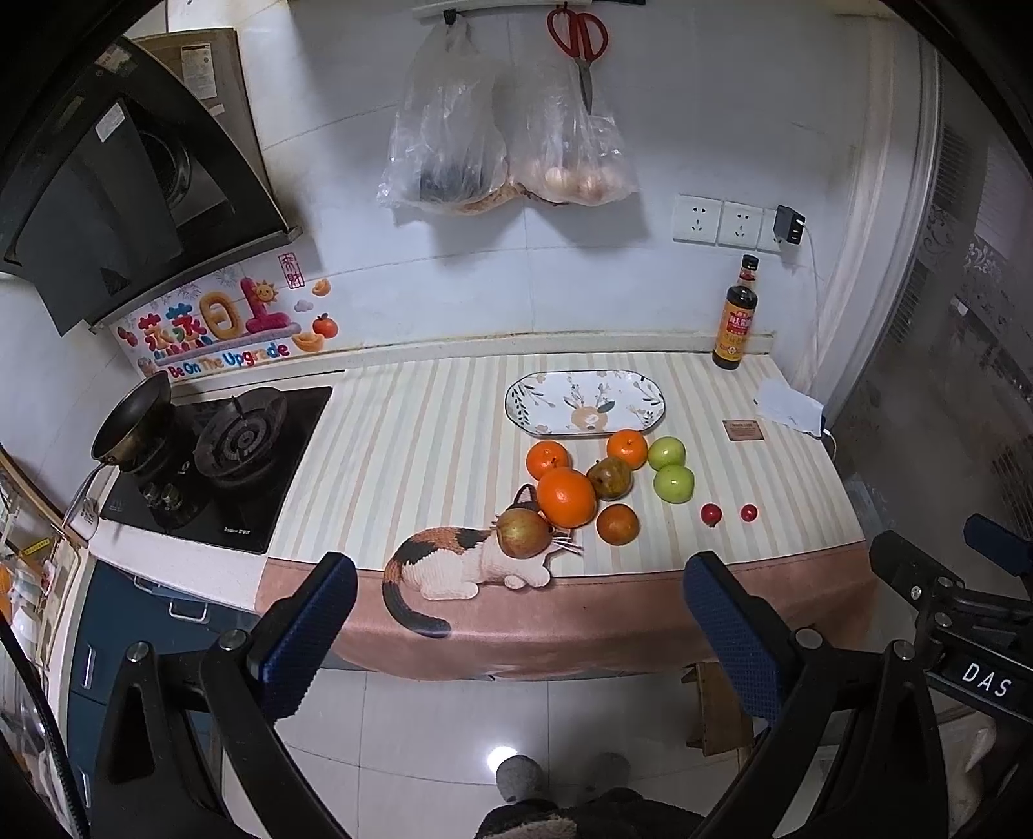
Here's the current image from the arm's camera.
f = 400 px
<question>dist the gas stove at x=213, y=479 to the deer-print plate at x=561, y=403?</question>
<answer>0.748 m</answer>
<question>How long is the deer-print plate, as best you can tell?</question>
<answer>0.288 m</answer>
